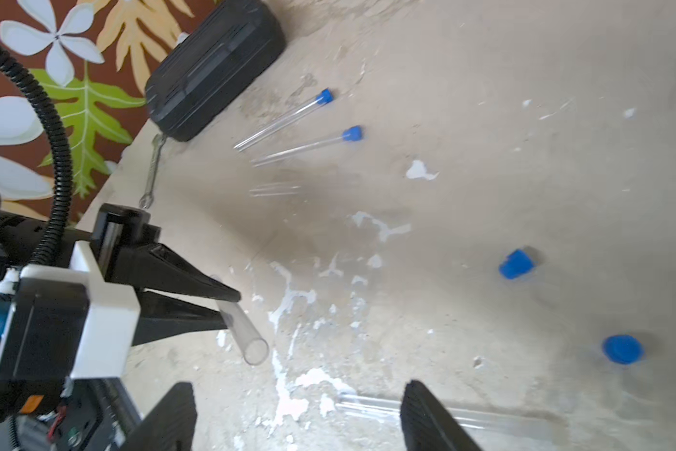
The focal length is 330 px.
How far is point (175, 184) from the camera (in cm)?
53.0
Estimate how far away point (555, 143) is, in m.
0.279
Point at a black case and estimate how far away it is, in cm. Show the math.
Position in the image: (216, 62)
Edge pixels: (155, 123), (270, 9)
Size in the image = √((270 - 155)² + (123 - 9)²) = 162 px
Actual size ≈ 24.0 cm
Depth = focal length · actual size / size in the image = 330 · 24.0 / 162 = 48.9 cm
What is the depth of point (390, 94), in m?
0.388
